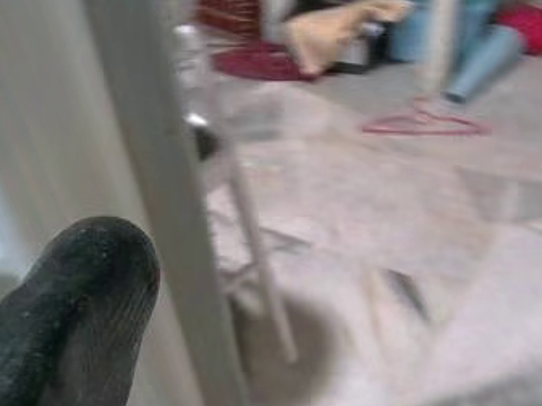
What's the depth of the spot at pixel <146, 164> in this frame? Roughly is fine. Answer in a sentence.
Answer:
The photo places the spot at pixel <146, 164> at a depth of 32 centimetres.
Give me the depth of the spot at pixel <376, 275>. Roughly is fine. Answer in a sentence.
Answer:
The camera depth at the spot at pixel <376, 275> is 105 centimetres.
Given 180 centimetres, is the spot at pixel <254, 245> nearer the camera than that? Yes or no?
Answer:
yes
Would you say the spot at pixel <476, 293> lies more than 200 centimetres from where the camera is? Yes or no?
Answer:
no
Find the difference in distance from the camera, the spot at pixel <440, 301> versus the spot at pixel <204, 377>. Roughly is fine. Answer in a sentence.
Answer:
Relative to the camera, the spot at pixel <440, 301> is deeper than the spot at pixel <204, 377> by 56 centimetres.
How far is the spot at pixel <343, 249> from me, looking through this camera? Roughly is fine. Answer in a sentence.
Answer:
The distance between the lens and the spot at pixel <343, 249> is 110 centimetres.
